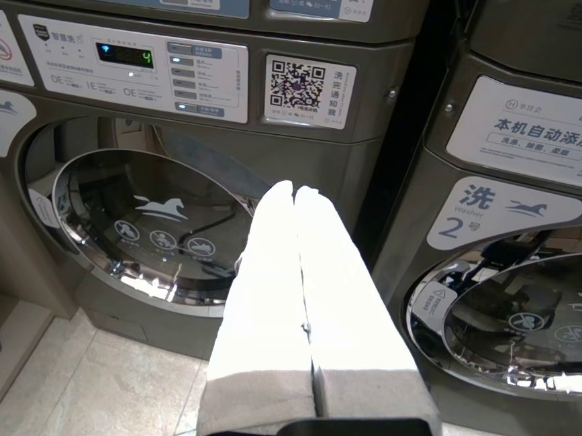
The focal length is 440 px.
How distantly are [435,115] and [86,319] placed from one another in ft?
3.833

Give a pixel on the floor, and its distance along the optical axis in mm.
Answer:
(105, 393), 1157 mm

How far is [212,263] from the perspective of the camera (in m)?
0.851

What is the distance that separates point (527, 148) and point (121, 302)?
3.001 ft

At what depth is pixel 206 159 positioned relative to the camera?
2.074ft

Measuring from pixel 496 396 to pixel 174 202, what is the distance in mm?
815

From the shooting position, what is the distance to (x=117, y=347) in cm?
124.0

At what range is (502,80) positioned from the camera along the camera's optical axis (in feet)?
1.520

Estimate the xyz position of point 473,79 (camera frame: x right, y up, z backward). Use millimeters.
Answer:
(189, 145, -481)

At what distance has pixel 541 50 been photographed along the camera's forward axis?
0.431 metres

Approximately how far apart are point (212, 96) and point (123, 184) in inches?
11.74

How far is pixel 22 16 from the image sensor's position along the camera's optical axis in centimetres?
48.7

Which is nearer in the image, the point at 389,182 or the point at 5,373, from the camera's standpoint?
the point at 389,182

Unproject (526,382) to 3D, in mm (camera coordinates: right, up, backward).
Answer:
(463, -325, -903)

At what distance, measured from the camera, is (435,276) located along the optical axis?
2.383ft

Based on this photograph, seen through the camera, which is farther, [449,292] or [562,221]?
[449,292]

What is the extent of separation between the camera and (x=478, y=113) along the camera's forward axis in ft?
1.635
